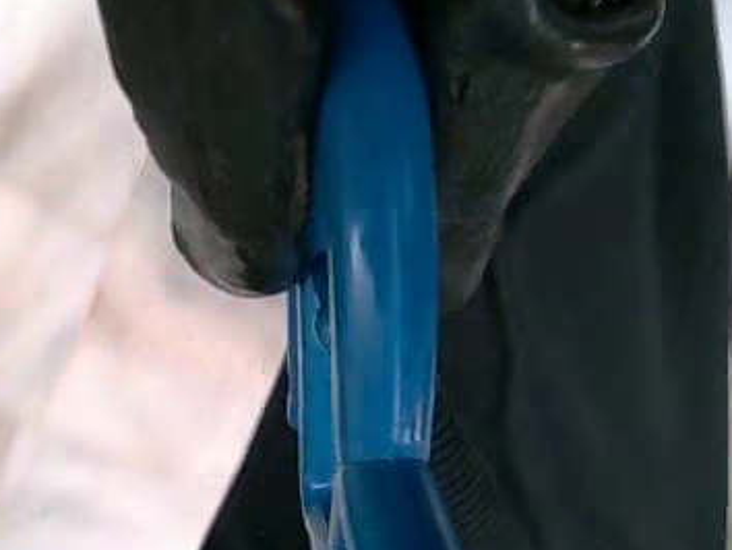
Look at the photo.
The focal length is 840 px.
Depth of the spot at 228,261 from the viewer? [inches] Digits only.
3.1
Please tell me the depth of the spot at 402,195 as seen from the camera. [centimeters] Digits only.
6.4
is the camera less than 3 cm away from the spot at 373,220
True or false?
False.
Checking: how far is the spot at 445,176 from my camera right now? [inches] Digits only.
2.9
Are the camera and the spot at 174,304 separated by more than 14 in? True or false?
True.
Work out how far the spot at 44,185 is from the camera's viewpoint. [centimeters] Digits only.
89.0
